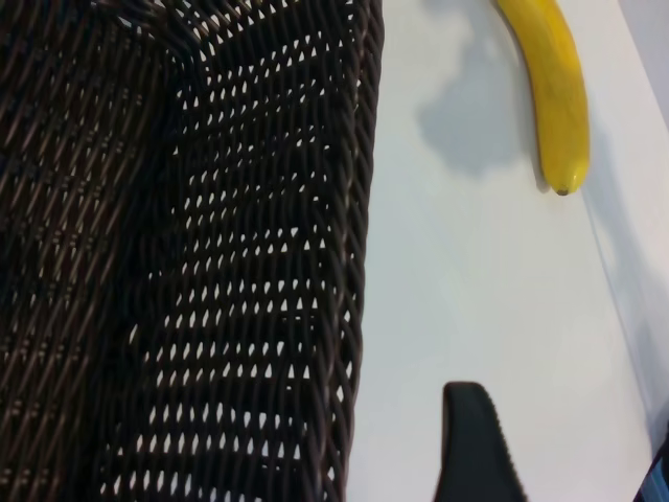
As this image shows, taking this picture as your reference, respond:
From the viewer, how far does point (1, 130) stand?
0.554ft

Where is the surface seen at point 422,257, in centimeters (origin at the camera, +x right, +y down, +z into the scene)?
(4.5, 1.1, 29.7)

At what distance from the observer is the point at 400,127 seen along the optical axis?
0.297 metres

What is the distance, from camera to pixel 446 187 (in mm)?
319

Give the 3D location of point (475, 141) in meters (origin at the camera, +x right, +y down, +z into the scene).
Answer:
(0.085, -0.061, 0.344)

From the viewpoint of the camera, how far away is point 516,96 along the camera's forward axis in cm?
38.5

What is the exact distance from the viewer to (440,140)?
1.050 feet

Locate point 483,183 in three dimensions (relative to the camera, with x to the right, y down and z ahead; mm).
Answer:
(91, -34, 345)

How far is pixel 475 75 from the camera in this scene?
35.2 centimetres

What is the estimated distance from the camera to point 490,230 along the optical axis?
34.5 centimetres

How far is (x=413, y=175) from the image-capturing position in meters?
0.300

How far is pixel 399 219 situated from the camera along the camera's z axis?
11.33 inches
